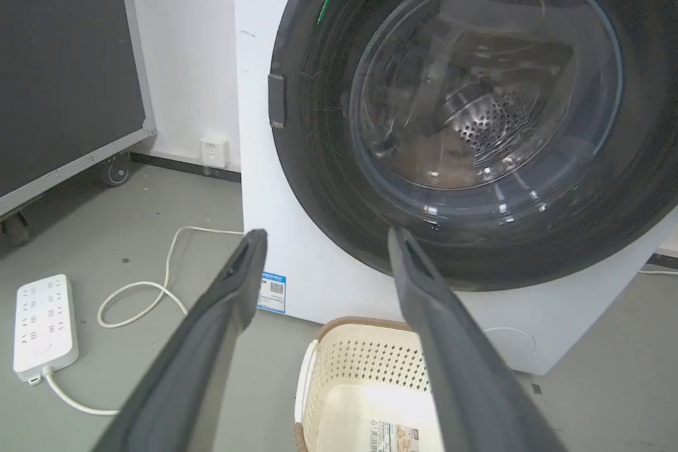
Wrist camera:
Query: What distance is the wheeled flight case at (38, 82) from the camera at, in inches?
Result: about 27.5 inches
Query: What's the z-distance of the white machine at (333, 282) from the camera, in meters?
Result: about 0.566 meters
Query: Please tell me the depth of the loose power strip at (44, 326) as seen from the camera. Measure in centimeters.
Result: about 57.8 centimeters
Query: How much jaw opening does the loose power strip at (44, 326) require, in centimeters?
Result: about 11.1 centimeters
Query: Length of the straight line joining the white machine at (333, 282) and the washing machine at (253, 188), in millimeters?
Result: about 223 millimeters
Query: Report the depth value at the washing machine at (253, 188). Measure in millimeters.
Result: about 492 millimeters
